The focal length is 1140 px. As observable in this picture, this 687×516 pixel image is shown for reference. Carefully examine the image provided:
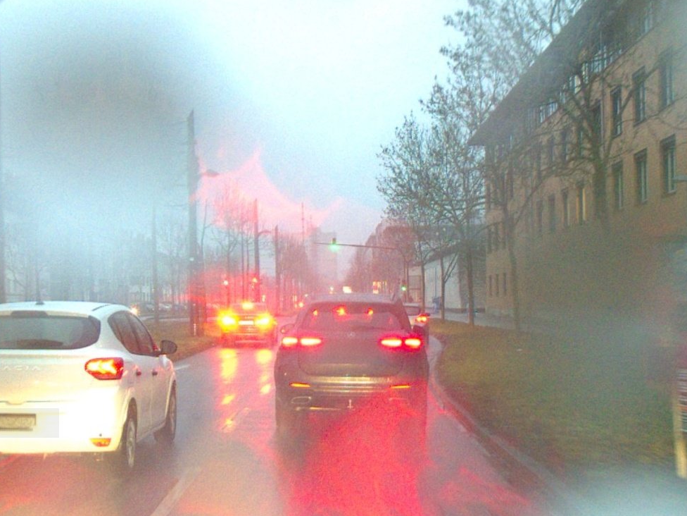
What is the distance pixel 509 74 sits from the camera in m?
23.8

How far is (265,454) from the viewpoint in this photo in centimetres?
1264

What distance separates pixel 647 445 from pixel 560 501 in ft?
10.1

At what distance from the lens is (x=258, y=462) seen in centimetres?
1267

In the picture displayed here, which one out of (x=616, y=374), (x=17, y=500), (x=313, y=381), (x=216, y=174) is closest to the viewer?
(x=17, y=500)

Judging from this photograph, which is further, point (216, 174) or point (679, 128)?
point (216, 174)

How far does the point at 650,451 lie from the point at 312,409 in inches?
156

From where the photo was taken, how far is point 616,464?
32.5ft

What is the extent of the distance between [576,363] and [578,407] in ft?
30.2

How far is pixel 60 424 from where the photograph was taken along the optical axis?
885 centimetres

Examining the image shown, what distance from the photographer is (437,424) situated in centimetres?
1278

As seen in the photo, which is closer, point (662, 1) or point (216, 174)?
point (662, 1)

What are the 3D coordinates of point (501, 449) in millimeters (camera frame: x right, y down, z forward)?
(1666, 1921, 11897)

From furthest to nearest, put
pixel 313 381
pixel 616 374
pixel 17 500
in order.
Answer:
pixel 616 374, pixel 313 381, pixel 17 500

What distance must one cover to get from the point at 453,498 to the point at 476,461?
0.47m

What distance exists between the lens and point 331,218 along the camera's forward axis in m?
13.0

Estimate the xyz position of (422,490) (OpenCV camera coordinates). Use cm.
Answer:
(89, 249, 1272)

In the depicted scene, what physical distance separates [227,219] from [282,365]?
168 feet

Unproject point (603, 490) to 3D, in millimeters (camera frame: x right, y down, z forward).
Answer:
(2003, 1702, 8673)

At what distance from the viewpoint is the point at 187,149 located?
125 feet

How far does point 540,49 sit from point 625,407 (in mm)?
14832

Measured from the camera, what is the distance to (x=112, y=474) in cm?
891

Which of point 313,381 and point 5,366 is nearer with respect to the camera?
point 5,366
